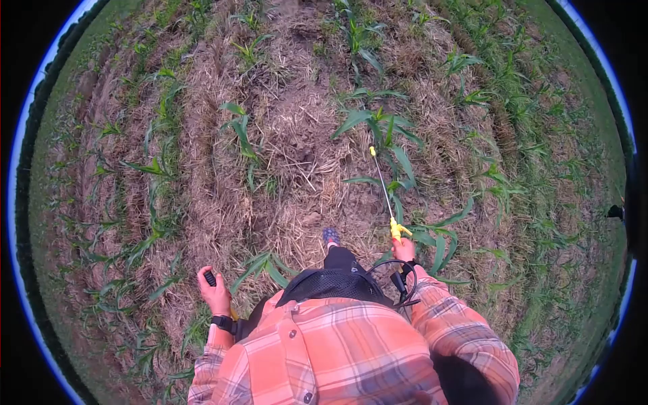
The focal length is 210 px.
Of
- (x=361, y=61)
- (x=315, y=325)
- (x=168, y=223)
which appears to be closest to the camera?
(x=315, y=325)

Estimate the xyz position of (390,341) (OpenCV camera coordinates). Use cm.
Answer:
(7.4, 15.2, 19.0)

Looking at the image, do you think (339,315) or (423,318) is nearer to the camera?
(339,315)

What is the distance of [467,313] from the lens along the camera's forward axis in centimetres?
25.3

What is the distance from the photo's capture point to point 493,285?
1107mm

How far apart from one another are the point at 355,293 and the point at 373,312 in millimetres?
109

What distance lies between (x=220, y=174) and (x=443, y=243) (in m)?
1.321

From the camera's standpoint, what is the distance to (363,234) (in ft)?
3.757

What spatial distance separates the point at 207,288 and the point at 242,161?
0.937 metres

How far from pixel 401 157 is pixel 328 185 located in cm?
46.7

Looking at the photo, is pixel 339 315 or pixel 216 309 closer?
pixel 339 315

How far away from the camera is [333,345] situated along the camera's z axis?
0.631 feet

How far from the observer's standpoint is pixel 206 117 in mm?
1159

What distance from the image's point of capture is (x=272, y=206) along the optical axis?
1244 mm

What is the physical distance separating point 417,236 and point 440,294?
2.470 feet

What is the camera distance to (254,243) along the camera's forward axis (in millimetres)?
1207

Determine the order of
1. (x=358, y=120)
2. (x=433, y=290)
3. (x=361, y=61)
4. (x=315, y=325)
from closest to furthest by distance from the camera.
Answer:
(x=315, y=325), (x=433, y=290), (x=358, y=120), (x=361, y=61)

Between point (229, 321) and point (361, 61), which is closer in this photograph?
point (229, 321)

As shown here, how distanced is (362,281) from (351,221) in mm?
822

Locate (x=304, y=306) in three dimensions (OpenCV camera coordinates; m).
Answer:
(-0.034, 0.161, 0.308)

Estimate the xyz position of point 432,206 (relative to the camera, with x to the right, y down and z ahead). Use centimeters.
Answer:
(70.8, -0.7, 124.5)

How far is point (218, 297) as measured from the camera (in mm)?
399

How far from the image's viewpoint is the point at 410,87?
1158 mm
